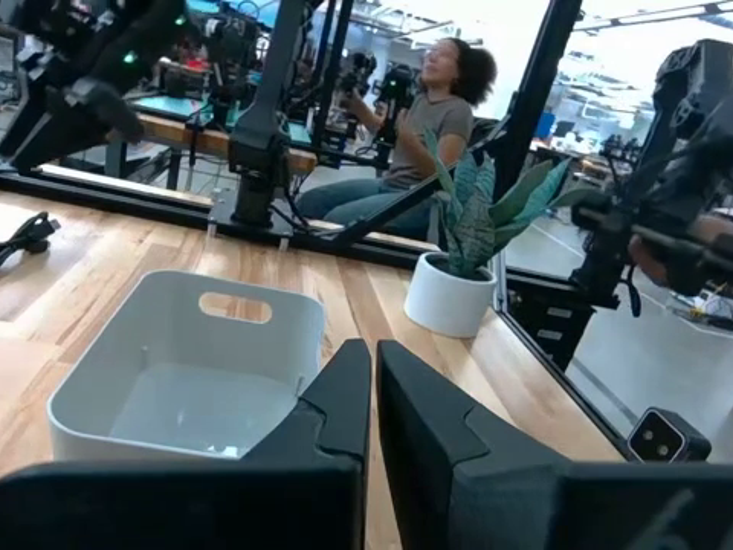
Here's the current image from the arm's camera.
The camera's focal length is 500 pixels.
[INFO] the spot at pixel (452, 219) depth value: 59.0 centimeters.
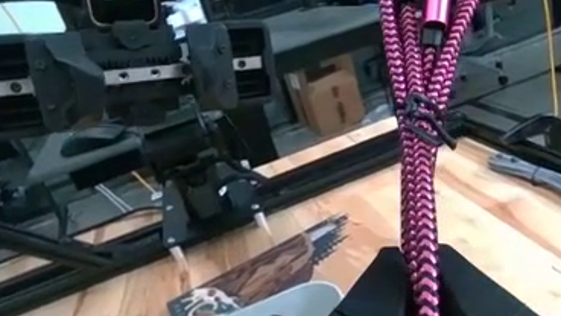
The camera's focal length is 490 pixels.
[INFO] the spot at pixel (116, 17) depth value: 37.8 centimeters.
